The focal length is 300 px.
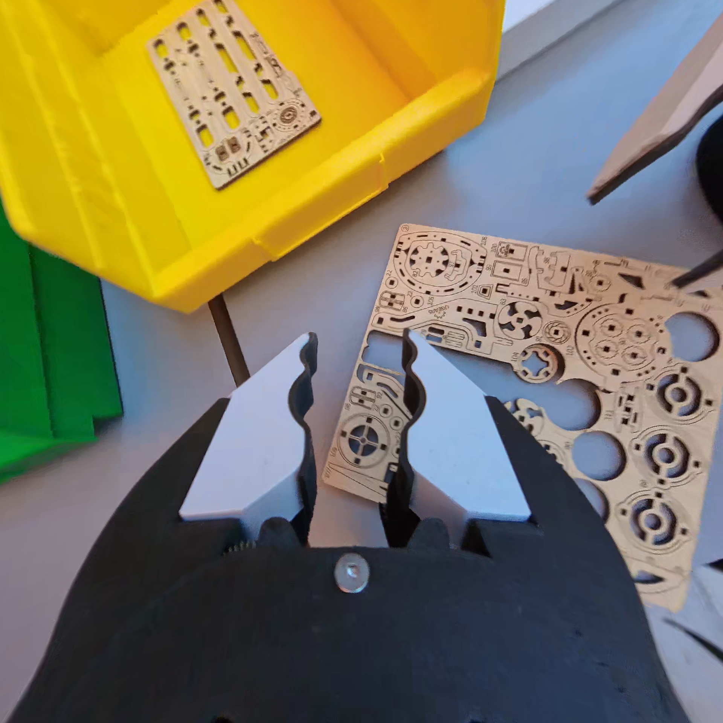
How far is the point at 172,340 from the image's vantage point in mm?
225

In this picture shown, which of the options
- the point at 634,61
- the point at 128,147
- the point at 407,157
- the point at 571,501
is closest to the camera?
the point at 571,501

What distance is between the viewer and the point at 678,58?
179 mm

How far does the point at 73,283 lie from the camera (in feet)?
0.728

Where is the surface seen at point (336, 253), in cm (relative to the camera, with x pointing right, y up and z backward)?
(-1.7, 7.2, -20.2)

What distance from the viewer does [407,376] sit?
0.343 ft

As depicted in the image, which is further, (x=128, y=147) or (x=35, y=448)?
(x=128, y=147)

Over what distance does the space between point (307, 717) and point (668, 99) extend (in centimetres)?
17.3

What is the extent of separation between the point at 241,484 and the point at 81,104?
271 mm

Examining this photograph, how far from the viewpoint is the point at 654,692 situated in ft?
0.135

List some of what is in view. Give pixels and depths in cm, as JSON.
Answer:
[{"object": "flat laser-cut wooden sheet", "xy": [546, 371], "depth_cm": 16.8}, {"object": "yellow bin", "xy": [313, 219], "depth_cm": 16.7}, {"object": "brown board", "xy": [665, 98], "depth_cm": 9.6}, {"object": "smaller wooden sheet", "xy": [234, 101], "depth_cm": 22.6}]

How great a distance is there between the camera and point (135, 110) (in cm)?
24.8

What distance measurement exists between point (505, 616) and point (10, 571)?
1.147 feet

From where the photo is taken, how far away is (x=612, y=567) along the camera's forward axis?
5.4cm

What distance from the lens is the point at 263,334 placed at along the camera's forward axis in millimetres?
203

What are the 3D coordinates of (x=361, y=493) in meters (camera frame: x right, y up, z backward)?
(0.000, -0.074, -0.169)

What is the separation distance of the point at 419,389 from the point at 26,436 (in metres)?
0.208

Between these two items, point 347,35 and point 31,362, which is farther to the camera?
point 347,35
